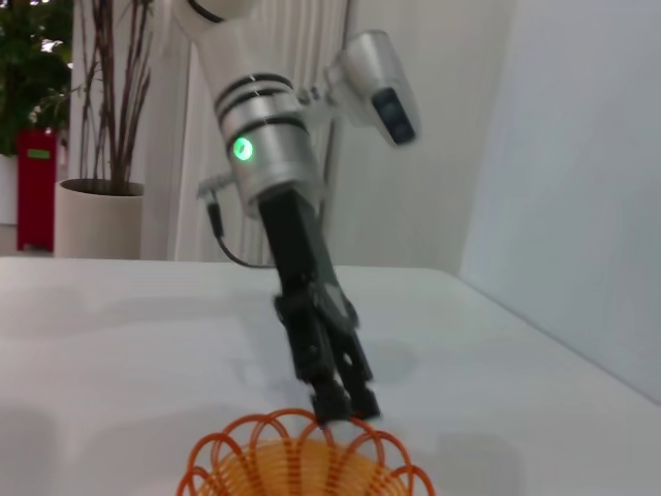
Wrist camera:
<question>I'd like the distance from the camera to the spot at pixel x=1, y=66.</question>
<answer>About 229.2 centimetres</answer>
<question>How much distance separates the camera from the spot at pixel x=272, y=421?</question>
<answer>About 36.0 centimetres</answer>
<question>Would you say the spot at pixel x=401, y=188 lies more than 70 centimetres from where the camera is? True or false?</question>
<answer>True</answer>
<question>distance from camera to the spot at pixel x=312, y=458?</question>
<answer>About 35.9 centimetres</answer>
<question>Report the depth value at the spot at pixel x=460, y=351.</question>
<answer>About 60.9 centimetres</answer>
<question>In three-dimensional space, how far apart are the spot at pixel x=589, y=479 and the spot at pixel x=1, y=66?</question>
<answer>About 247.0 centimetres</answer>
